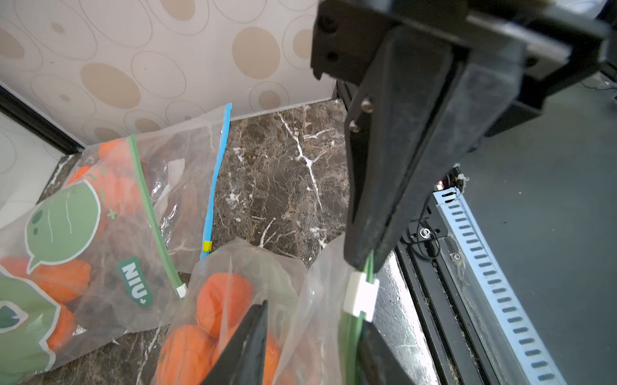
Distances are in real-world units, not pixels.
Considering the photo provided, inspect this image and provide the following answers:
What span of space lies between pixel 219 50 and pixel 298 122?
0.218 meters

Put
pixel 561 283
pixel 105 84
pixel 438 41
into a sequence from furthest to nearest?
pixel 105 84 → pixel 561 283 → pixel 438 41

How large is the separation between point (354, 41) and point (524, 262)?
0.395m

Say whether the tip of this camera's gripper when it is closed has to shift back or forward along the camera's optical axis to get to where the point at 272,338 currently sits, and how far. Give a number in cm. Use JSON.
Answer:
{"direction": "forward", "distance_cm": 15.4}

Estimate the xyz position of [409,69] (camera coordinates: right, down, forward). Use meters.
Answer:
(0.034, -0.038, 0.072)

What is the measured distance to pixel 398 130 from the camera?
7.5 cm

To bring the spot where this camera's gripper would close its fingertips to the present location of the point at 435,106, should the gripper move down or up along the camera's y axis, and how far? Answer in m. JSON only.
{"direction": "up", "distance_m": 0.078}

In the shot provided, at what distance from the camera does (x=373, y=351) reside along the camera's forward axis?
6.6cm

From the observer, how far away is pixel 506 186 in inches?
14.20

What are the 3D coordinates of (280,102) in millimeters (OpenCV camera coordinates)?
(-69, -224, 579)

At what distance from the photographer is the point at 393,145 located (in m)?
0.076

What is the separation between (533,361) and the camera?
10.06 inches

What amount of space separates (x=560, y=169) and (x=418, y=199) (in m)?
0.485

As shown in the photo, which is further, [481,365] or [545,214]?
[545,214]

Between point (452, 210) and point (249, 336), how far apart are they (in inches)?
14.94

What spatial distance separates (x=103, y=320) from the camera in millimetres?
314

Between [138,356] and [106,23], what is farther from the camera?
[106,23]

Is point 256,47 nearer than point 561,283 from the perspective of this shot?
No

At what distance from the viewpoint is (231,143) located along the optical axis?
0.487 meters

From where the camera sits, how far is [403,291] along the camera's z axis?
30.8cm

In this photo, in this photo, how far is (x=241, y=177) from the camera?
438 millimetres

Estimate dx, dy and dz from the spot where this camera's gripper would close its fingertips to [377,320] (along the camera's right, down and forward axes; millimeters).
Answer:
(97, 114, 200)

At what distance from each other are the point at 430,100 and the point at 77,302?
46.3cm

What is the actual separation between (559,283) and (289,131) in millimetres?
489

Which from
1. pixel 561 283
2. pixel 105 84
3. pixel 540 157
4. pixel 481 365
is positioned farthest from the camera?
pixel 105 84

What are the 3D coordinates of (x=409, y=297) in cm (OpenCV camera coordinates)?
(14.5, 14.0, 30.3)

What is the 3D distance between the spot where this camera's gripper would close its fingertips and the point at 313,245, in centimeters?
26.1
